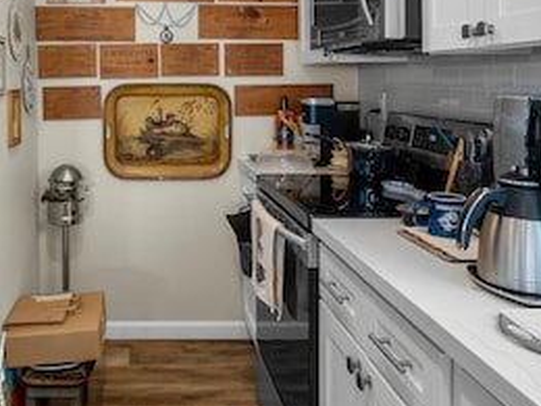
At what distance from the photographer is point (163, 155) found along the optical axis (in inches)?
141

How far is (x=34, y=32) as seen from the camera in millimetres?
3314

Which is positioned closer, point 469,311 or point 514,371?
point 514,371

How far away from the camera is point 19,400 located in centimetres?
268

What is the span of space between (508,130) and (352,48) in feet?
4.57

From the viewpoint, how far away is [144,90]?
3.50m

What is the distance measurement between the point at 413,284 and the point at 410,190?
1.00 meters

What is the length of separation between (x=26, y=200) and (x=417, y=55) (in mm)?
1831

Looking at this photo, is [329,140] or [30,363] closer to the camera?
[30,363]

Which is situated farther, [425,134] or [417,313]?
[425,134]

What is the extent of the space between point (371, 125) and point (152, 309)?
1.45 meters

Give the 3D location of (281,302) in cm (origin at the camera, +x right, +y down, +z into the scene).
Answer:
(3, 32, 238)

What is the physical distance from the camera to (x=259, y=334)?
9.84ft

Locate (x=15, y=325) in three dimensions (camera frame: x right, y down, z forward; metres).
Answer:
(-0.96, 0.46, 2.60)

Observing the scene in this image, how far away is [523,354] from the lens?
1.15m

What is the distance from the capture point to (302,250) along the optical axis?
2.12 metres

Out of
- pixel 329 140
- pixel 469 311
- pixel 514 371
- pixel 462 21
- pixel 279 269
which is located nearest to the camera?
pixel 514 371

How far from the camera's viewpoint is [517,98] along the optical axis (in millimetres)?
1463

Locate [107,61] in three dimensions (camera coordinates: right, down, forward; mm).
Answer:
(-838, -724, 3428)

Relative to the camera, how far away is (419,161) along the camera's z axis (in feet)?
9.08

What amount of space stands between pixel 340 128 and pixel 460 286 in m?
2.00

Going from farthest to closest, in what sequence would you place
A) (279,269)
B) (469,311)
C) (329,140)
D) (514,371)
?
1. (329,140)
2. (279,269)
3. (469,311)
4. (514,371)

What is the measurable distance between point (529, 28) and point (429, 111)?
4.36 feet
